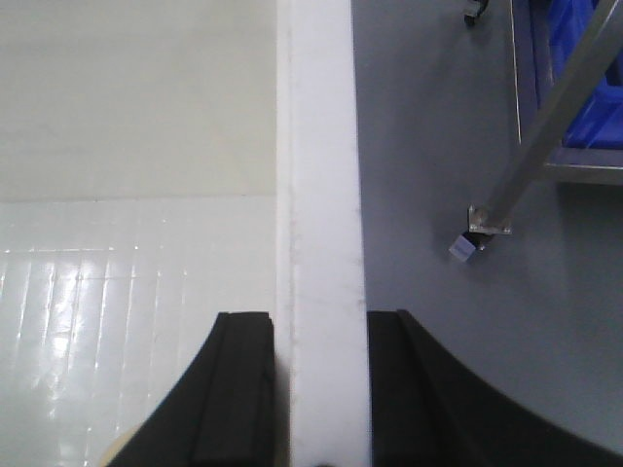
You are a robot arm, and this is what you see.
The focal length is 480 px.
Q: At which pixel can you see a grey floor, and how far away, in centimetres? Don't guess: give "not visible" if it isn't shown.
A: (427,117), 139 cm
